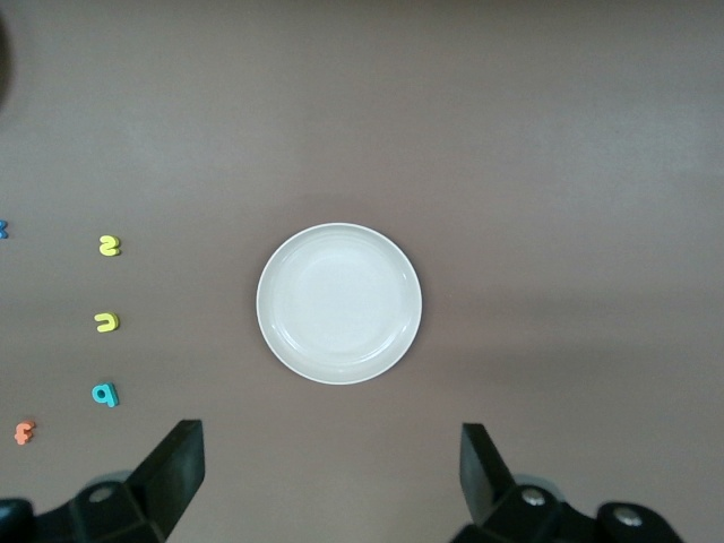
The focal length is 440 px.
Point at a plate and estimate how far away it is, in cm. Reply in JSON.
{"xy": [337, 294], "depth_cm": 54.2}
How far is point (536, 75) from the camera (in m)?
0.508
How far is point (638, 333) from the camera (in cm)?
55.0
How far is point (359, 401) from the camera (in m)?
0.567
